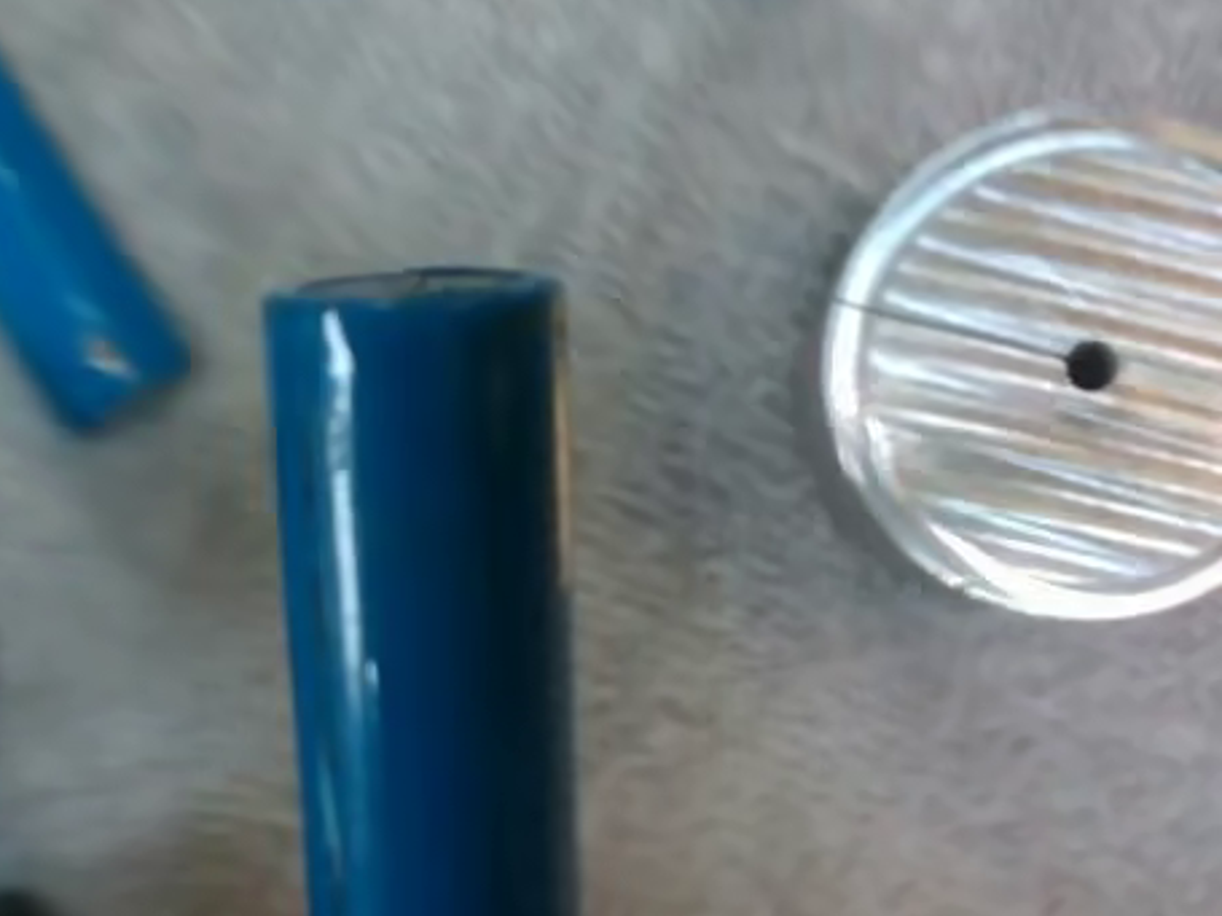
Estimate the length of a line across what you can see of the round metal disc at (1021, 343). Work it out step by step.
Real size ≈ 4.9 cm
Edge pixels: (1021, 114), (1021, 613)
Size in pixels = 613 − 114 = 499 px
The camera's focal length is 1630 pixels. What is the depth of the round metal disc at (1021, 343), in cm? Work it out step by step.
Depth = focal length × real size ÷ size in pixels = 1630 × 4.9 ÷ 499 = 16.0 cm
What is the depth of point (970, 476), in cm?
16.3
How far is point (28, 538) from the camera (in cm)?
20.4
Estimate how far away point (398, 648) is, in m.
0.082
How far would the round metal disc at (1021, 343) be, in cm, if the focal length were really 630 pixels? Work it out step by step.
Depth = focal length × real size ÷ size in pixels = 630 × 4.9 ÷ 499 = 6.2 cm
